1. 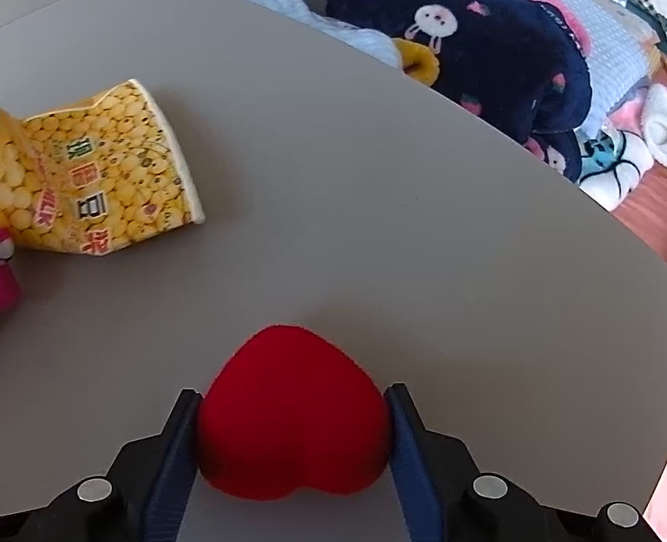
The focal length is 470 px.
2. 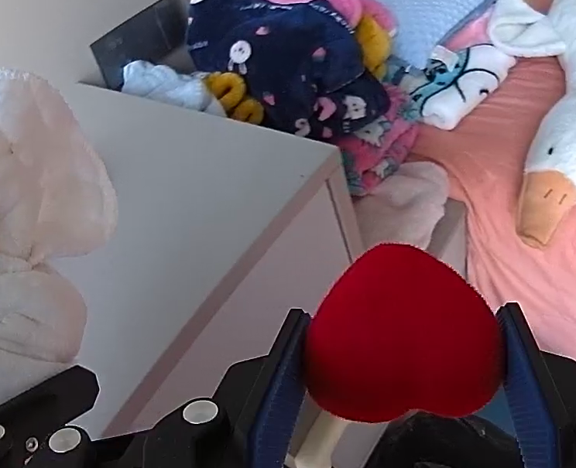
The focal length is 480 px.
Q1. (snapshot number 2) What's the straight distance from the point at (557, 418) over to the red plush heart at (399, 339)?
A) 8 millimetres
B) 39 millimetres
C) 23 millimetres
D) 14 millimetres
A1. B) 39 millimetres

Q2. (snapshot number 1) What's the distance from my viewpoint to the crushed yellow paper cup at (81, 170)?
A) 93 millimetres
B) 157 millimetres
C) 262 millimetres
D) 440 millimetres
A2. B) 157 millimetres

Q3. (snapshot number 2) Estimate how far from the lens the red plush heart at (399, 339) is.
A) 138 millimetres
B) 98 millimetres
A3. B) 98 millimetres

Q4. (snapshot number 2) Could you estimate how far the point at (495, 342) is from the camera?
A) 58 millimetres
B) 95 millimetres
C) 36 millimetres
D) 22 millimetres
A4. B) 95 millimetres

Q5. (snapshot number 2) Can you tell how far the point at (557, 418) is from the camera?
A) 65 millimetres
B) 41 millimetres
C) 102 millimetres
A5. A) 65 millimetres

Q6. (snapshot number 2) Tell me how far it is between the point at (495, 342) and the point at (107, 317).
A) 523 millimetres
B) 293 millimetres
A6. B) 293 millimetres

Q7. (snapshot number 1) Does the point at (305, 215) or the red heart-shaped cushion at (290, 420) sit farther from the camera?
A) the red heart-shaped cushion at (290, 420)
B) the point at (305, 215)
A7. B) the point at (305, 215)

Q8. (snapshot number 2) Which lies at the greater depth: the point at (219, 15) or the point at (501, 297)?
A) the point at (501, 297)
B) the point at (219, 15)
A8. A) the point at (501, 297)

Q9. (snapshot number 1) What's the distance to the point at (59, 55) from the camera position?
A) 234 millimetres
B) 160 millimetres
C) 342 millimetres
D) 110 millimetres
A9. A) 234 millimetres

